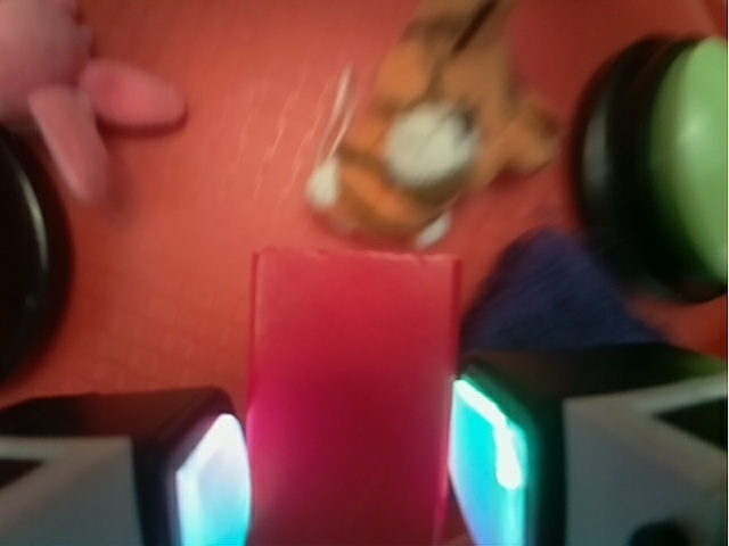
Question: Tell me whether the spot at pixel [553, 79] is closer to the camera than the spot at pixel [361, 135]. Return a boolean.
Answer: False

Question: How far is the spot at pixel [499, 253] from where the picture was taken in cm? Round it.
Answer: 11

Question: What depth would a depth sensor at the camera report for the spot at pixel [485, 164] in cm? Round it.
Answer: 9

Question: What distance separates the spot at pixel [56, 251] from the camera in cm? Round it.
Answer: 10

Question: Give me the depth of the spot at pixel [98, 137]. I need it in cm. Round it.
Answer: 9

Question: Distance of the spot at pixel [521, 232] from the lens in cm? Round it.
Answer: 11

